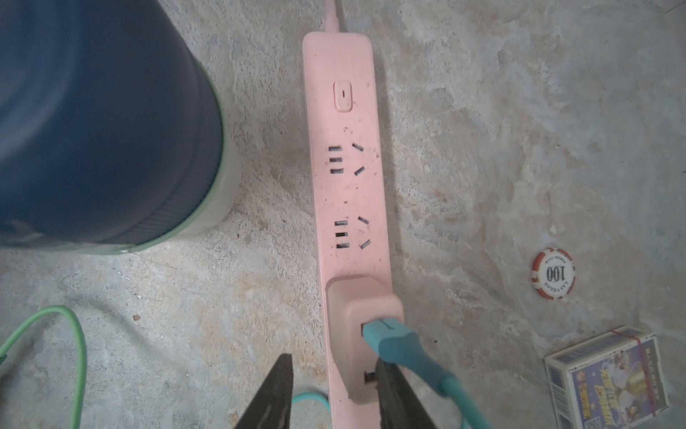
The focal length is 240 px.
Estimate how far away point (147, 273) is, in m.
0.155
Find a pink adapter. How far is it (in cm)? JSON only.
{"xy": [358, 298], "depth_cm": 10.3}
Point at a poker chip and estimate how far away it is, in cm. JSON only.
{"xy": [553, 270], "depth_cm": 20.1}
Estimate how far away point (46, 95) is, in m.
0.050
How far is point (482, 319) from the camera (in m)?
0.192
